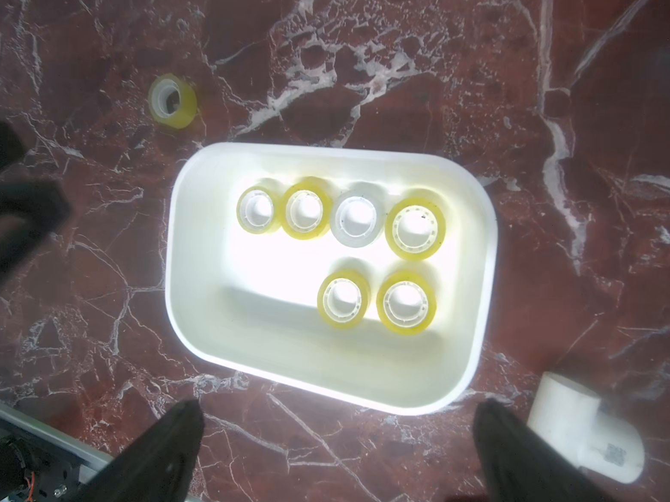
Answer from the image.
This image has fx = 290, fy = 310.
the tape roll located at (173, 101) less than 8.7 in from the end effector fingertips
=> no
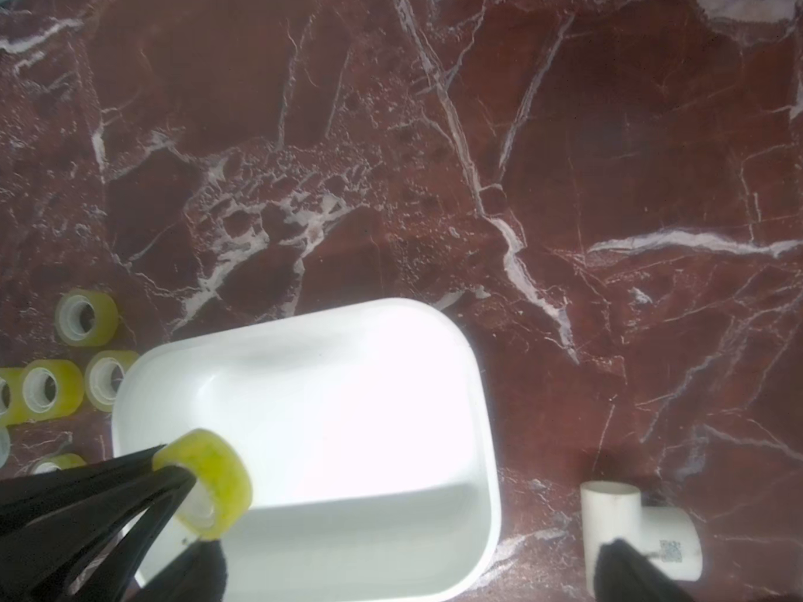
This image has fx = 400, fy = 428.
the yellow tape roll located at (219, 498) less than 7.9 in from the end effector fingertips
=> yes
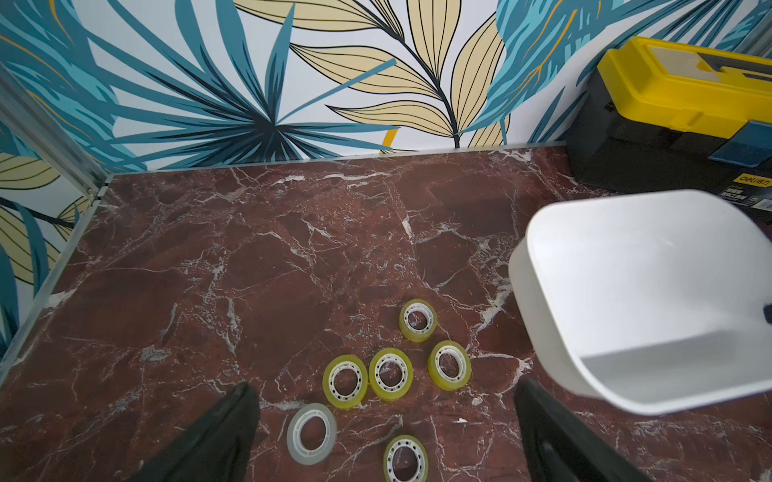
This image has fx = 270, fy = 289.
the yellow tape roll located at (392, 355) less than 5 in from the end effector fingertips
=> no
